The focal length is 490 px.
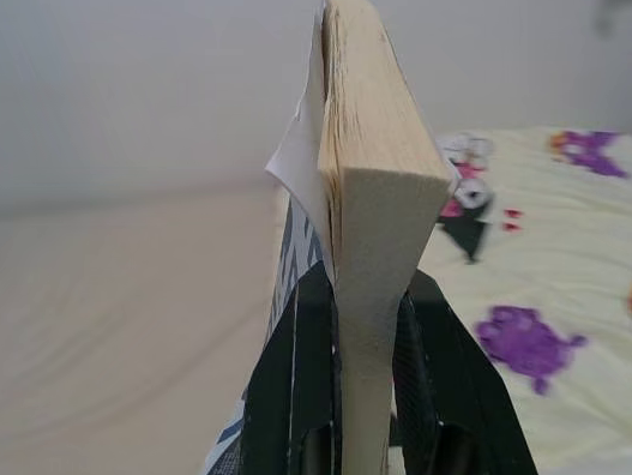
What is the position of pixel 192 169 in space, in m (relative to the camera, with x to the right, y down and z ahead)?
(-0.236, -0.130, 0.925)

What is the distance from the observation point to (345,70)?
4.11 inches

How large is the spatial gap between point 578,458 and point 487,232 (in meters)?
0.328

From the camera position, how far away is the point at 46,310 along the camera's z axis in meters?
0.773

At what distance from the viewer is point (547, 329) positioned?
55.2 cm

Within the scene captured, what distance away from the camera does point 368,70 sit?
10.5 centimetres

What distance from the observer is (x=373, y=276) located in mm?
81

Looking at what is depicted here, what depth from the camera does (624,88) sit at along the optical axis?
88.4 centimetres

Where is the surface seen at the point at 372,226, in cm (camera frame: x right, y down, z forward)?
(0.9, -0.2, 7.5)

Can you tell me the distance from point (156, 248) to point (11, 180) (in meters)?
0.351

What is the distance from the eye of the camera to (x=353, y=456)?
0.112 meters

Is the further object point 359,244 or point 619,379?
point 619,379

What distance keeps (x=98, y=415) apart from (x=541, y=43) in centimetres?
90.3

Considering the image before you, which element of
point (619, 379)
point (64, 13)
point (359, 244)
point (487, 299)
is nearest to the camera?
point (359, 244)

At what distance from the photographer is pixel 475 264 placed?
647mm

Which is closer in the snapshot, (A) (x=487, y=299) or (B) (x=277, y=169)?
(B) (x=277, y=169)

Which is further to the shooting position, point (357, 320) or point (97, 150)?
point (97, 150)

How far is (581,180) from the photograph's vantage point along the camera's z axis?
0.741m

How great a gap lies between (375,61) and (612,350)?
52.7 cm

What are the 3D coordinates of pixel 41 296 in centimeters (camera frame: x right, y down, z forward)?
(-44.4, 9.5, 79.2)

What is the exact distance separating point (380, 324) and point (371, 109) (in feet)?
0.126

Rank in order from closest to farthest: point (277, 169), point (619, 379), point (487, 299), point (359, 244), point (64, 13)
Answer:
point (359, 244)
point (277, 169)
point (619, 379)
point (487, 299)
point (64, 13)
